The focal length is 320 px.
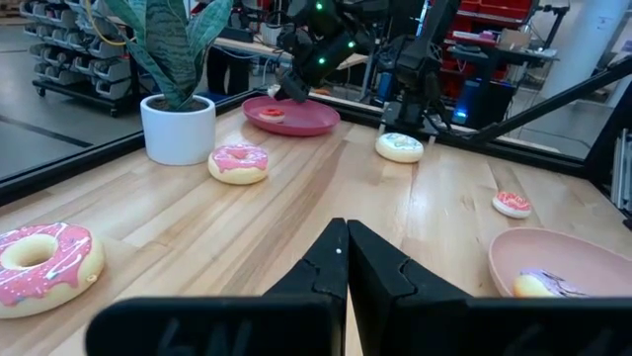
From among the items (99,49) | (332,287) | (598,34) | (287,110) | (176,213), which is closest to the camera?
(332,287)

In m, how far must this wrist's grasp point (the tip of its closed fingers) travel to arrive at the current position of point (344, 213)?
0.289

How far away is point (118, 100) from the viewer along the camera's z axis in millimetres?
2883

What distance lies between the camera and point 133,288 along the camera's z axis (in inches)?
10.14

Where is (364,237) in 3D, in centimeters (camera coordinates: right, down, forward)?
(1.3, 1.6, 8.9)

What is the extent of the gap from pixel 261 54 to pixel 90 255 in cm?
214.5

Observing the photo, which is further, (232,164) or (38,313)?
(232,164)

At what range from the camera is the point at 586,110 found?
11.232 ft

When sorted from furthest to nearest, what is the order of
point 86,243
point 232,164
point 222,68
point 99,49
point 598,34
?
point 598,34 > point 222,68 > point 99,49 > point 232,164 > point 86,243

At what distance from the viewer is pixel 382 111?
30.22 inches

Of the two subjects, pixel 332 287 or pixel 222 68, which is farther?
pixel 222 68

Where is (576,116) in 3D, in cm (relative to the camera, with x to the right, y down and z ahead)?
(282.9, -71.5, 347.3)

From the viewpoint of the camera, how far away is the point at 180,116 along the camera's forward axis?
41.1 cm

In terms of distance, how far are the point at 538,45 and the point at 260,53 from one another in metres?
2.612

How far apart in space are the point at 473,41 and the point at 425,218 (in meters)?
3.298

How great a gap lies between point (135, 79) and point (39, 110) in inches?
31.84

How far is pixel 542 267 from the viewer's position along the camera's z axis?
1.153 feet

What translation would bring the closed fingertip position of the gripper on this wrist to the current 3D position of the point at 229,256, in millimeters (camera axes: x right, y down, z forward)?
(-95, 52, 194)

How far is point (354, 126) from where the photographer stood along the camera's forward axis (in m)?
0.706

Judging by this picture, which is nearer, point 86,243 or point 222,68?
point 86,243

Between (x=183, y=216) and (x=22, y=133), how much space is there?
2884 mm

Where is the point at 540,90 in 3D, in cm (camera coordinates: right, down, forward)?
(277.4, -113.4, 395.3)

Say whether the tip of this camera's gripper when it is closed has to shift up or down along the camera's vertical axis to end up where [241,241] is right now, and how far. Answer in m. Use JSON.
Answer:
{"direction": "down", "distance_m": 0.042}

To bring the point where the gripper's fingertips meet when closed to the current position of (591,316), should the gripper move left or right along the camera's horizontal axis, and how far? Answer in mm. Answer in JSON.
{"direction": "right", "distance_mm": 20}

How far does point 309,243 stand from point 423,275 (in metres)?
0.275

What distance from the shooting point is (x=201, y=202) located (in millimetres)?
374

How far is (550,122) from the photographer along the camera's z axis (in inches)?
140.89
